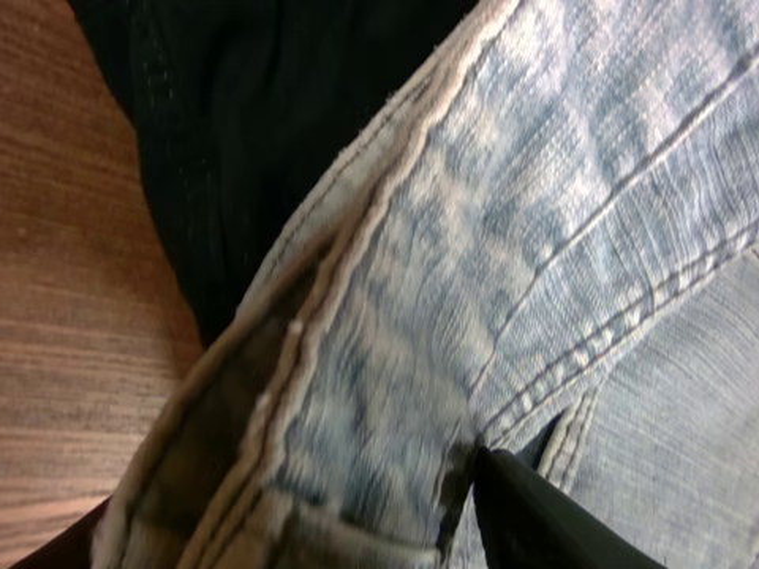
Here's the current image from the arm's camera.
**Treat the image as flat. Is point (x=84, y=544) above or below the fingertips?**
Point (x=84, y=544) appears below the fingertips in the image.

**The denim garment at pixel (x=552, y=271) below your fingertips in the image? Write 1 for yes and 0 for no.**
0.

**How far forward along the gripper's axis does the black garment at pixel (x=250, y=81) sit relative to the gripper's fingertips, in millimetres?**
Close to 67 mm.

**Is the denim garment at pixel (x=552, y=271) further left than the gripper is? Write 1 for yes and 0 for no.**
0

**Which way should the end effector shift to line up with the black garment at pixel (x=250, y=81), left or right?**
Should be left.

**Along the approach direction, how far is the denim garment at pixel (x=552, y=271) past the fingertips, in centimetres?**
Around 5.7 cm forward.

